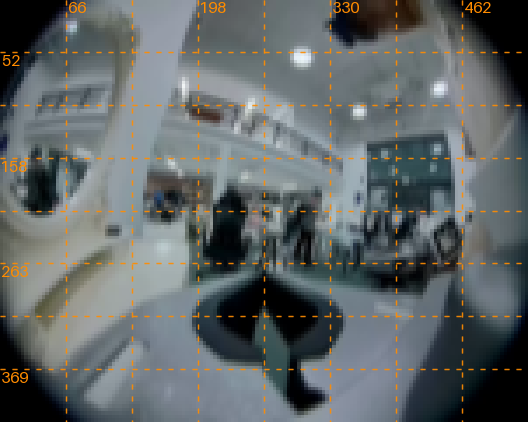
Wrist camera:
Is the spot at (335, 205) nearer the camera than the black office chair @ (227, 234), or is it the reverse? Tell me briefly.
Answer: Looks like the black office chair @ (227, 234).
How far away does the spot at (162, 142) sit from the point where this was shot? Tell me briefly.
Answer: That's 278 cm.
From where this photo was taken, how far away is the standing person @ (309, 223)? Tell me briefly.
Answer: It's roughly 245 cm from the lens.
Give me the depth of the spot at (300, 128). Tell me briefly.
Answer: I'd say 420 cm.
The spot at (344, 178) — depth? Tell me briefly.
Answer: Maybe 520 cm.
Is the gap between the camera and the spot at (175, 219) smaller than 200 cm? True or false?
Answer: false
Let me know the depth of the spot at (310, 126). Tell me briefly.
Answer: The camera is 441 cm from the spot at (310, 126).
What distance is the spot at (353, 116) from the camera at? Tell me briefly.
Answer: It's about 369 cm away.
